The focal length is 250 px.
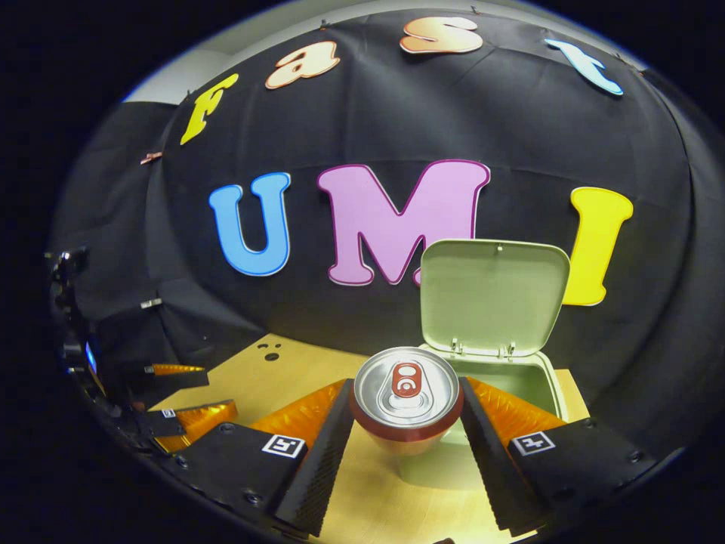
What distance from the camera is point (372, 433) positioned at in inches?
3.91

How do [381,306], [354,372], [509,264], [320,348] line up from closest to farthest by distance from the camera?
[509,264], [381,306], [354,372], [320,348]

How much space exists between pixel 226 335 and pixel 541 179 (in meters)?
1.12

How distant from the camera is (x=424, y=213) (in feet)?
1.41

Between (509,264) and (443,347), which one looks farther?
(443,347)

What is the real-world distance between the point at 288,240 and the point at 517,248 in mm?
495

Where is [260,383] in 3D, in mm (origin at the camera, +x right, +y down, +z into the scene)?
(-324, 369, 611)

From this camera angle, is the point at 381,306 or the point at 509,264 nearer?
the point at 509,264

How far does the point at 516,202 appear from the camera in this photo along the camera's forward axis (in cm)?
35.2

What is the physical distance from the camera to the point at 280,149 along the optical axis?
48.7cm

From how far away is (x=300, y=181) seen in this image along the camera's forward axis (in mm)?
500

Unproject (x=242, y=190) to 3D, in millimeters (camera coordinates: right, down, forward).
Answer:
(-333, -245, 561)

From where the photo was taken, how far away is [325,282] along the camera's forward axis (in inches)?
23.45

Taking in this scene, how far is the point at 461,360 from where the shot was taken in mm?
323

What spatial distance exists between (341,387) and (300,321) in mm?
649

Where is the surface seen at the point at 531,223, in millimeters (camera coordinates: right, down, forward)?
(303, -107, 354)

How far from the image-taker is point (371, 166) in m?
0.43

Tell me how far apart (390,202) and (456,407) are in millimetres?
417

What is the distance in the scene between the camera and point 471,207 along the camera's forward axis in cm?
38.9

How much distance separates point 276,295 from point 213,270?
0.28m

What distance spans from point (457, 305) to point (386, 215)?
249 millimetres

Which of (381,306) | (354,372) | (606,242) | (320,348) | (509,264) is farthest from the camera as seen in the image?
(320,348)

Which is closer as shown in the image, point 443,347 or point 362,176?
point 443,347
